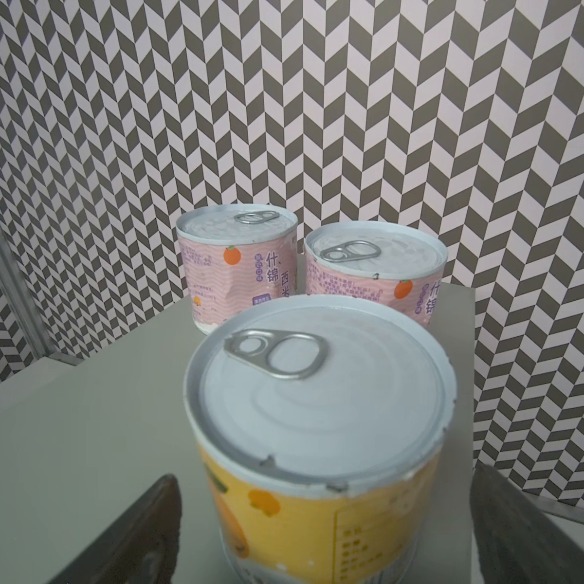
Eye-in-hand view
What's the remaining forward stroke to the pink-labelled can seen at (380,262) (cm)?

9.0

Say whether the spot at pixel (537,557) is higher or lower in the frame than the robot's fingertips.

lower

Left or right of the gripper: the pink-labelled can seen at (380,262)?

right

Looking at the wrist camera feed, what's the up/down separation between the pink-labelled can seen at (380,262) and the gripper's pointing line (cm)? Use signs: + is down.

-3.4

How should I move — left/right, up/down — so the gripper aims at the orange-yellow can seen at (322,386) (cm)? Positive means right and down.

[+0.3, -3.2]

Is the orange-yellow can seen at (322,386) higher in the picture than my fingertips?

yes

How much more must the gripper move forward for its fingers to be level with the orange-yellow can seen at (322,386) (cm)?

0.6

